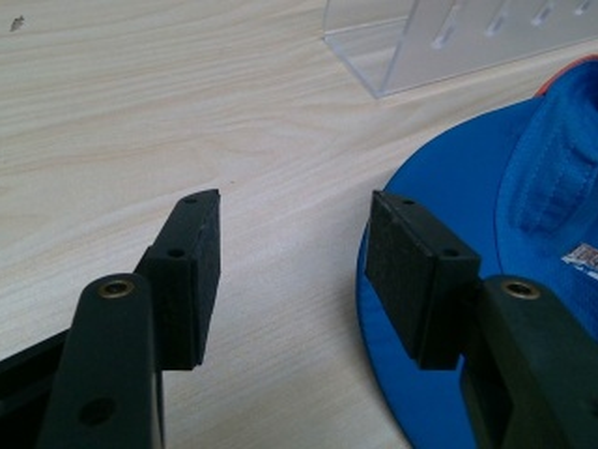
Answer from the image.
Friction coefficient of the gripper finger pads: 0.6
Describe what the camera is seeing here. Two black gripper fingers reach in over a pale wood-grain surface. A blue fabric hat or cap lies on the right, partly behind one of the fingers. A clear plastic item with slots stands at the top of the view.
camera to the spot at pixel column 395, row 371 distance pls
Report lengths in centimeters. around 14.3 cm
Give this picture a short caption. An open black gripper beside a blue fabric cap on a light wooden surface.
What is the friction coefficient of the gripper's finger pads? The finger pads have a friction coefficient of 0.6.
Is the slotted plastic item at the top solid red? No, it's clear.
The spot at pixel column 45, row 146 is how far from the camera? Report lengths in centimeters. around 17.9 cm
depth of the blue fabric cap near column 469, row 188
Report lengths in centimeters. around 16.8 cm
